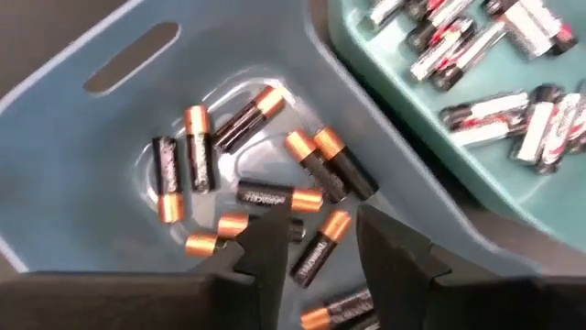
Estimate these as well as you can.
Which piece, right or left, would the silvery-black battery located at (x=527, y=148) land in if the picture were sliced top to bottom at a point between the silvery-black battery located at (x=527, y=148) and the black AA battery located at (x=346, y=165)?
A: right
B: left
A
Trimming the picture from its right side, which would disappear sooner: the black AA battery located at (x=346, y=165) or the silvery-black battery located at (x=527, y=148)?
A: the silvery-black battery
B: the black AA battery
A
